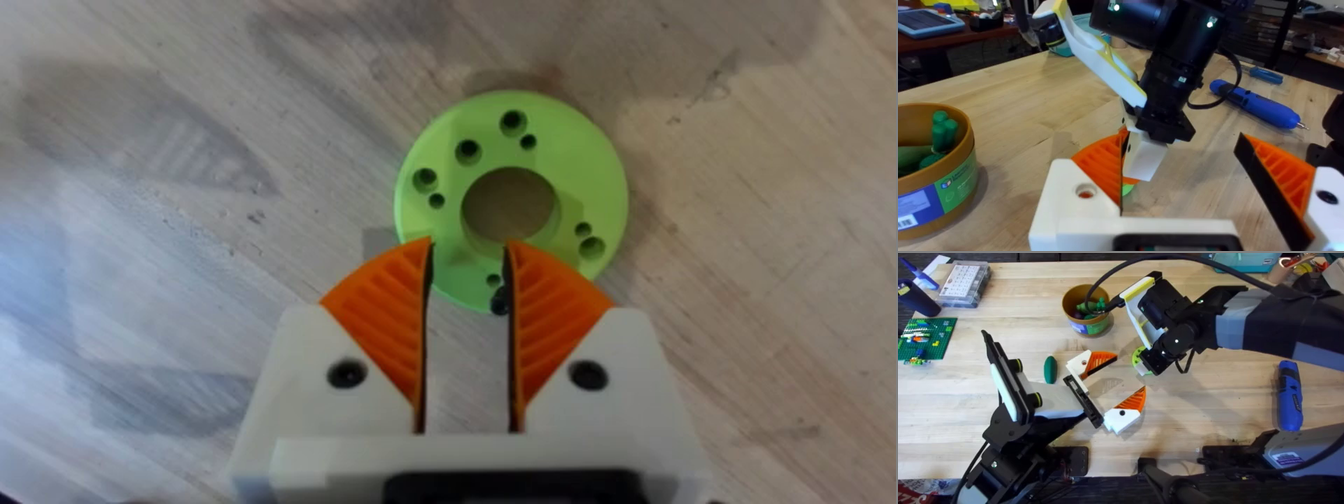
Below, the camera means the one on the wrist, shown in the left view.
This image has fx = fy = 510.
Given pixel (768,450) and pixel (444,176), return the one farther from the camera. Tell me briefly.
The farther one is pixel (768,450).
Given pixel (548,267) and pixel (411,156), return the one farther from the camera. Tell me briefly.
The farther one is pixel (411,156).
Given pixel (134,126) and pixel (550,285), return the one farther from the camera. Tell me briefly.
The farther one is pixel (134,126).
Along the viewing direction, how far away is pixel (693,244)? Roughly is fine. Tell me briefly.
Somewhere near 9 in.
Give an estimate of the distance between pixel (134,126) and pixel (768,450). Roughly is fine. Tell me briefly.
The distance is about 13 in.
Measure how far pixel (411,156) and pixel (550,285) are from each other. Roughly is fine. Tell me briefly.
roughly 3 in
